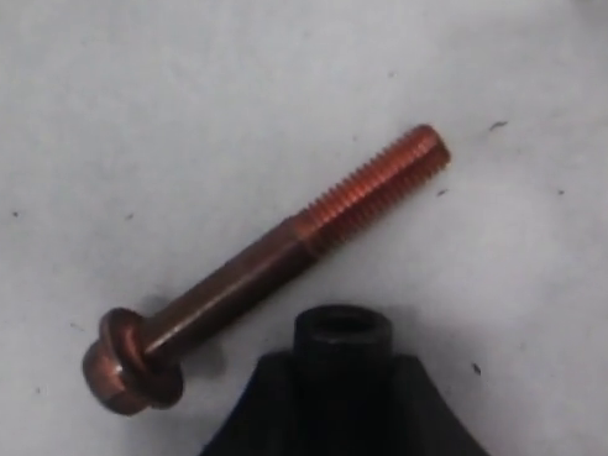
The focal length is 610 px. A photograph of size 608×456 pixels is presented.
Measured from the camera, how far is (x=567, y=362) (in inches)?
4.48

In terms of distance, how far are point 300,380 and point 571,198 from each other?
58 millimetres

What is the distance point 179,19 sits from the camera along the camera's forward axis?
4.06 inches

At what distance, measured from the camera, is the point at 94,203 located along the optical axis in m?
0.113

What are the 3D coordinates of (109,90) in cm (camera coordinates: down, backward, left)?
(-2.4, -10.7, 3.4)

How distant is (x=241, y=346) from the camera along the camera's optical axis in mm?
118

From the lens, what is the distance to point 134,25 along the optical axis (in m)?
0.104

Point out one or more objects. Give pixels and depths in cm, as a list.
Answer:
- white cloth [119, 69]: 10.6 cm
- black sleeve [342, 420]: 10.5 cm

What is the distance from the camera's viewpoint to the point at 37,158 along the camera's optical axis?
11.1cm

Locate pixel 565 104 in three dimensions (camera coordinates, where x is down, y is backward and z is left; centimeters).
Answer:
(-2.1, -10.2, -4.5)

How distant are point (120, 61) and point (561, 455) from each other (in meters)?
0.111

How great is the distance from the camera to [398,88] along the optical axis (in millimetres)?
103

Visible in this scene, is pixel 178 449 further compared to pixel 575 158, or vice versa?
pixel 178 449

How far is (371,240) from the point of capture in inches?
4.36

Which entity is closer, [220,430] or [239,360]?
[220,430]

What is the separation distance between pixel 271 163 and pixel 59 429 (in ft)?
0.227

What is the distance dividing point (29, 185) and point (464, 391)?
0.294 feet
